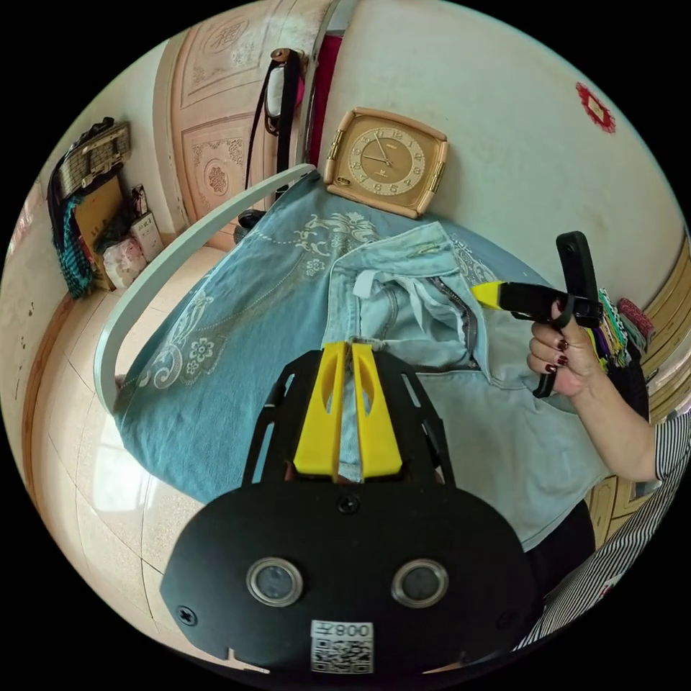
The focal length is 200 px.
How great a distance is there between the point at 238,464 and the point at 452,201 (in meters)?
1.25

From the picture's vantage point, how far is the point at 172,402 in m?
0.25

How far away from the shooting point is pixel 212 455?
23.2cm

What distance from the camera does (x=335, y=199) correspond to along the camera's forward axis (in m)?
0.69

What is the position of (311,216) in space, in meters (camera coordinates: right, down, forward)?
(-0.120, -0.448, 0.580)

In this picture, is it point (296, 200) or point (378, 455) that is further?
point (296, 200)

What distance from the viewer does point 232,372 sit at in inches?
11.90

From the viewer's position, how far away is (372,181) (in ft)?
2.22

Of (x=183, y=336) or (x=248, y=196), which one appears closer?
(x=183, y=336)

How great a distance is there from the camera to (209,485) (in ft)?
0.70

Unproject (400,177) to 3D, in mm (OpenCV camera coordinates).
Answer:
(226, -738, 652)

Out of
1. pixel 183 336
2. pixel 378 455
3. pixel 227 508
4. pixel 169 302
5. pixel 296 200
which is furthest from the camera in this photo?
pixel 169 302

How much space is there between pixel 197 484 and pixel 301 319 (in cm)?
33.8

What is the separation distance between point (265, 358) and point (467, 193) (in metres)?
1.13

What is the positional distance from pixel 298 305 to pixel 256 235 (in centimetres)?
29.8

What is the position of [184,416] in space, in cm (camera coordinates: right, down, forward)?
(-25.7, 10.2, 24.7)

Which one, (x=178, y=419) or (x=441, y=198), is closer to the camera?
(x=178, y=419)

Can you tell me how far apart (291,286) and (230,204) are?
26.3 centimetres

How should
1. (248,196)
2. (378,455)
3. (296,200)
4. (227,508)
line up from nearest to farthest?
(227,508) → (378,455) → (248,196) → (296,200)

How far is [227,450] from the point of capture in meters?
0.24

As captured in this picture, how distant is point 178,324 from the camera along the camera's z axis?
31.7 cm

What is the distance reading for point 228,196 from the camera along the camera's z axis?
36.28 inches
